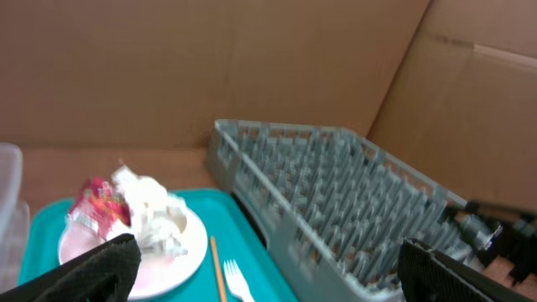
Operator: Please estimate the fingertips' distance from the plate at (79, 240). Use cm. Reply in plain English.
Robot: About 37.3 centimetres.
Operator: Please estimate how far the fork lies ahead of the gripper tips along its pointing axis. Use cm. Reply in plain English.
Robot: That'd be 18.4 centimetres.
Operator: Need to align with the fork: what's my horizontal and vertical correction? Use cm. Reply in plain English.
Robot: About 4.3 centimetres to the left and 25.8 centimetres down.
